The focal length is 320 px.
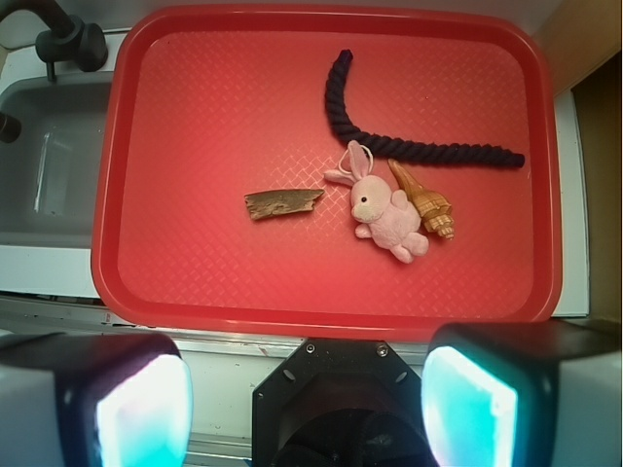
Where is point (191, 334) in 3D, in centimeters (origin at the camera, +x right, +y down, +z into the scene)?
(-9.4, 8.6, 28.5)

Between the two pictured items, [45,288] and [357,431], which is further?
[45,288]

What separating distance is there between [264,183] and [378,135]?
4.30 inches

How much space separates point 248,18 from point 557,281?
1.225ft

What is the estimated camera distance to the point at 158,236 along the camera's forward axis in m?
0.292

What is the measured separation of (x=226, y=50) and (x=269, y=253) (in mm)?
203

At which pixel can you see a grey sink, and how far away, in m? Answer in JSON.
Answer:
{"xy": [49, 165], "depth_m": 0.310}

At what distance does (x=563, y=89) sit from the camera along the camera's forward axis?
0.907 feet

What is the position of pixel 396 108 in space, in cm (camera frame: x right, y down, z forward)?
(9.3, -12.1, 29.4)

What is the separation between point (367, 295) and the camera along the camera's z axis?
0.925ft

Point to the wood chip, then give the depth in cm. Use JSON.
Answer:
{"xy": [284, 204], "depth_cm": 27.5}

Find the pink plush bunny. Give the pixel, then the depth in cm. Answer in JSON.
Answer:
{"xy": [384, 211], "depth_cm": 25.5}

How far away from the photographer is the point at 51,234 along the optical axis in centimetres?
30.3

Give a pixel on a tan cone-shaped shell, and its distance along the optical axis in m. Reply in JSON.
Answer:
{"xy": [423, 202], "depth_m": 0.261}

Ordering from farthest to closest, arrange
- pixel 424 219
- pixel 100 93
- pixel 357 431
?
1. pixel 100 93
2. pixel 424 219
3. pixel 357 431

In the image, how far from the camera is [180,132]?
300 millimetres

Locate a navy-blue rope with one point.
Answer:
[391, 149]

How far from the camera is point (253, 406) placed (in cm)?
26.8

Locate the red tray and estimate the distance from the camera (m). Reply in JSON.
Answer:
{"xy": [195, 117], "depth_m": 0.301}

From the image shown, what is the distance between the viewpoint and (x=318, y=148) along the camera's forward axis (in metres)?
0.293

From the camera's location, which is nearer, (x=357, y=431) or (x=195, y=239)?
(x=357, y=431)

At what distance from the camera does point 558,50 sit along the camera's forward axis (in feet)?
0.886

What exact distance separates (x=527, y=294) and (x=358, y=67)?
260mm
